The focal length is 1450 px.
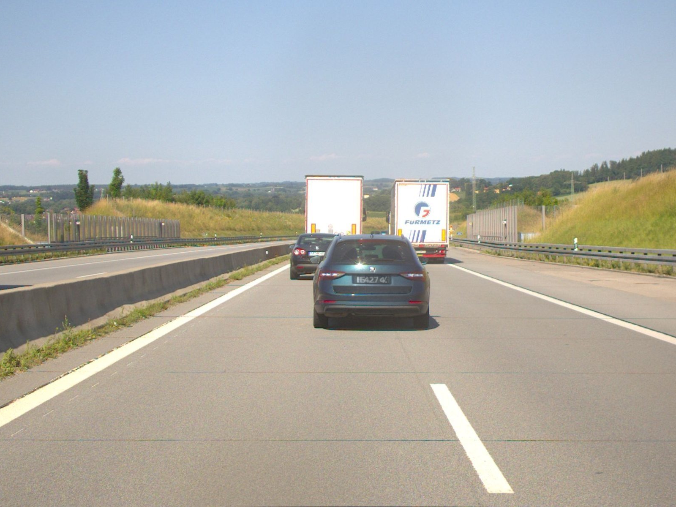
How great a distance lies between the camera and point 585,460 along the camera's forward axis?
9.70 m

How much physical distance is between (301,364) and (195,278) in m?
18.3

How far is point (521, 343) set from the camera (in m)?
19.6

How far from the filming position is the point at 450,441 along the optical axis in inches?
413

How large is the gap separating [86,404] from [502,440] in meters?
4.01

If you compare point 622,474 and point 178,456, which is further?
point 178,456

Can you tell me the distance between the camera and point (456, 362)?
16.6 meters

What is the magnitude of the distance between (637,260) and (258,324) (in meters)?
34.0

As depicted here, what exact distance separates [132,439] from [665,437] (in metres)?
3.95

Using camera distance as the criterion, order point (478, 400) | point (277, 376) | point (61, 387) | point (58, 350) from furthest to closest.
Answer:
point (58, 350)
point (277, 376)
point (61, 387)
point (478, 400)

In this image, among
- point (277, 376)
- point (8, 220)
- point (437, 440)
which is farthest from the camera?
point (8, 220)

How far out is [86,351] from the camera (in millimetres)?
18029

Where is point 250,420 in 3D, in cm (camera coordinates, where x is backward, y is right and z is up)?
(-1165, -71, -133)

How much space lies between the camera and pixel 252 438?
1060 centimetres

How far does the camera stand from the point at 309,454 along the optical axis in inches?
388

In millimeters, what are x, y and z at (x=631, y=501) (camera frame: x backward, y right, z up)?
(-8181, 1663, -1394)

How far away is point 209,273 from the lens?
3743 cm

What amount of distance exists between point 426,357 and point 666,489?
8.99m

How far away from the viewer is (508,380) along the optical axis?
14.8 m

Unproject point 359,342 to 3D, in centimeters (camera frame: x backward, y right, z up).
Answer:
(-1949, 29, -120)

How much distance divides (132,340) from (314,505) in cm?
1223

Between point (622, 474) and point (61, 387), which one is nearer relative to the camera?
point (622, 474)

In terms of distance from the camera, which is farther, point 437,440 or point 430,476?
point 437,440
